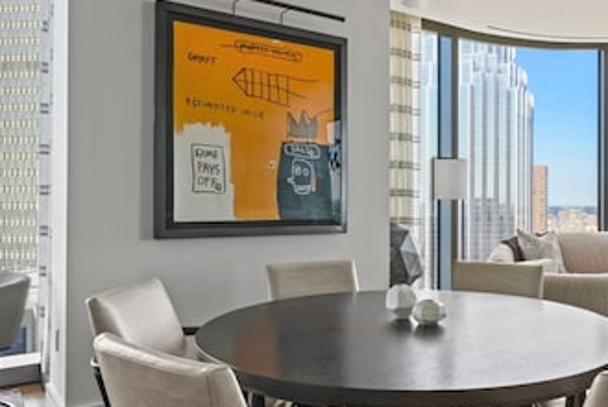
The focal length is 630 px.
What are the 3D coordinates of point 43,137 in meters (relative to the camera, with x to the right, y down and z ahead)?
(-1.47, -0.37, 3.97)

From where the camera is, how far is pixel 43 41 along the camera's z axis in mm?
4090

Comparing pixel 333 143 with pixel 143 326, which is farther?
pixel 333 143

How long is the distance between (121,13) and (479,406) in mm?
2736

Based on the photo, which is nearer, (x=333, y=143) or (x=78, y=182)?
(x=78, y=182)

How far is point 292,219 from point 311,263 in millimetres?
649

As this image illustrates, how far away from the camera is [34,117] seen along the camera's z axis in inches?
169

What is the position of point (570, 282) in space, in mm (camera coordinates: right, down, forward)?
(1700, 501, 3763)

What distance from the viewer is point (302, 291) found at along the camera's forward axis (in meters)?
3.08

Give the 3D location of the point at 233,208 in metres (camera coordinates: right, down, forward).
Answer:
(-0.37, 0.03, 3.56)

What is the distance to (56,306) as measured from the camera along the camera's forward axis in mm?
3475

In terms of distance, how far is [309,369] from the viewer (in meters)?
1.54

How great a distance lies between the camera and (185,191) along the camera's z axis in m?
3.42

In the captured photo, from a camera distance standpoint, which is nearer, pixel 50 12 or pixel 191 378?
pixel 191 378

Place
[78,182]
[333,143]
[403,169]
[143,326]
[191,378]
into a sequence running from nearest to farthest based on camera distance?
[191,378] < [143,326] < [78,182] < [333,143] < [403,169]

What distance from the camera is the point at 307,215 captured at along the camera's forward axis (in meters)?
3.80

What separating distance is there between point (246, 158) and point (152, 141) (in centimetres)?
50

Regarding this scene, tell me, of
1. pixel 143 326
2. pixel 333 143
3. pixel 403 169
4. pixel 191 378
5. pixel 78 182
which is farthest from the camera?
pixel 403 169

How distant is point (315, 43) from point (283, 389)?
2760 millimetres

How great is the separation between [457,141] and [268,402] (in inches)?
163

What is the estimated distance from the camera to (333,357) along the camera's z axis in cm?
164

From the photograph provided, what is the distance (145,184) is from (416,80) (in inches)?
119

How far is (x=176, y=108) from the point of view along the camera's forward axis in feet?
11.1
